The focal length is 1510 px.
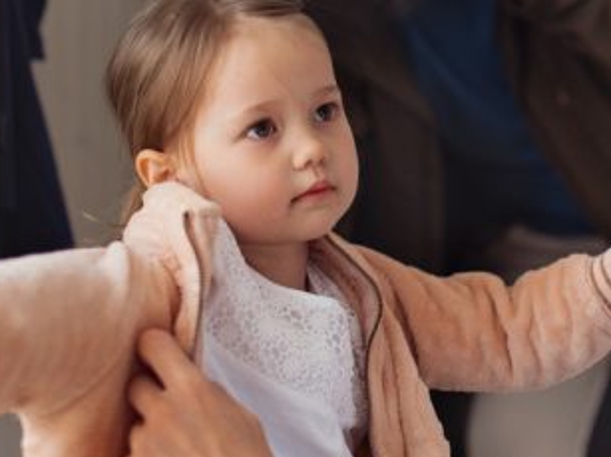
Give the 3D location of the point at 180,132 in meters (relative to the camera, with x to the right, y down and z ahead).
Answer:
(-0.10, -0.08, 1.21)

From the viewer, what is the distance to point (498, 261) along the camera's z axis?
2.79 m

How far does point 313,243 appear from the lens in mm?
1280

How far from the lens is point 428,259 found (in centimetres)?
277

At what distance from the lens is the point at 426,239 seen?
2.78 metres

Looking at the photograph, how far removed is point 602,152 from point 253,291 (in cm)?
174

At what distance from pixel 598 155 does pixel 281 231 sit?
170 cm

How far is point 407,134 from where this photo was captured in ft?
9.09

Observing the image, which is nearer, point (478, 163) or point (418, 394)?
point (418, 394)

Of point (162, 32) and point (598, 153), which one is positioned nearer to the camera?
point (162, 32)

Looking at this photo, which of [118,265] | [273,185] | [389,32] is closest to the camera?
[118,265]

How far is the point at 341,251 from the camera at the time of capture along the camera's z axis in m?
1.26

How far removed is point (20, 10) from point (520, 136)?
1098 millimetres

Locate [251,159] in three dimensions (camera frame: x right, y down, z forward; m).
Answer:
(-0.04, -0.05, 1.16)

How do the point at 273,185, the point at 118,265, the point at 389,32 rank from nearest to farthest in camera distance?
the point at 118,265, the point at 273,185, the point at 389,32

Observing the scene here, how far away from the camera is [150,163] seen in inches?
47.9

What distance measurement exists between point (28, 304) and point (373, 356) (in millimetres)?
392

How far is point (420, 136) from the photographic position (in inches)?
109

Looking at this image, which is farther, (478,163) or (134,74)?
(478,163)

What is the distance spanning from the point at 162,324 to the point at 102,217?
160 centimetres

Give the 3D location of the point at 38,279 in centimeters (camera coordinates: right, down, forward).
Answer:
(-15, 3, 88)

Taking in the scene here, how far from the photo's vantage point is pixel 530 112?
109 inches

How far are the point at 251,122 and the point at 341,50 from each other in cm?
158
